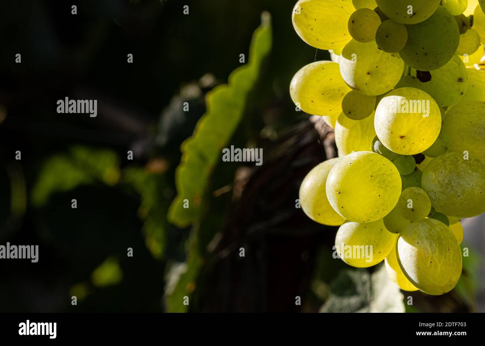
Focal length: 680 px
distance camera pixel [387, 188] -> 15.2 cm or so.
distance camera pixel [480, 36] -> 16.5 cm or so.
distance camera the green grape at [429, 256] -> 14.7 cm or so.
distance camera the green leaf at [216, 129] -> 21.7 cm or so.
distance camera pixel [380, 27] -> 15.0 cm or so.
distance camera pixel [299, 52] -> 24.7 cm or so.
